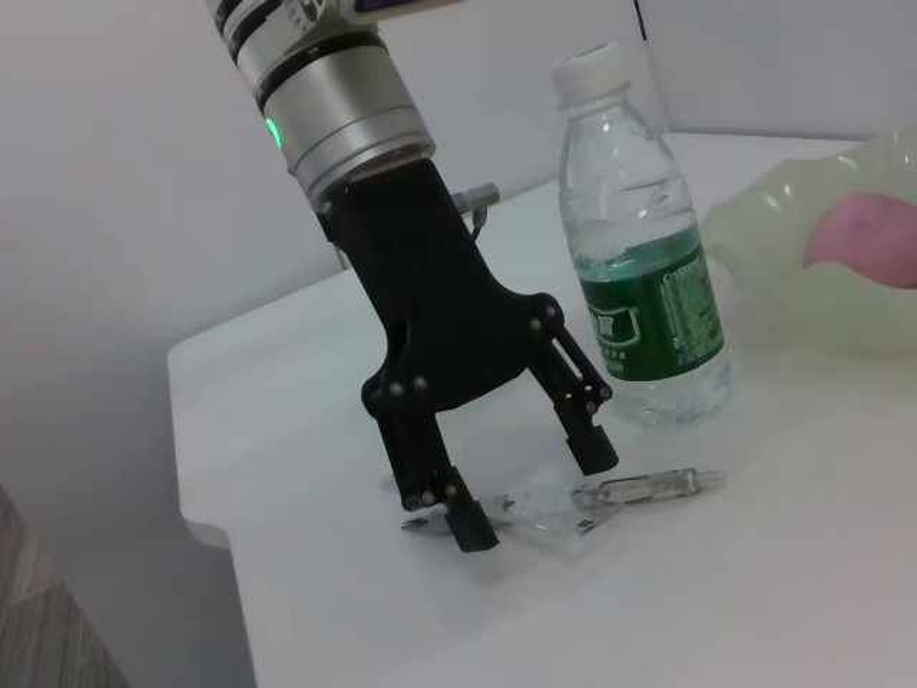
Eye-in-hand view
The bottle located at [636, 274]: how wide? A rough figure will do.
0.06 metres.

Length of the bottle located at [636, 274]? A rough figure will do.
0.18 metres.

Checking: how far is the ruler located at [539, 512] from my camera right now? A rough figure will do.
0.39 metres.

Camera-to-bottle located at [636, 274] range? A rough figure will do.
0.39 metres.

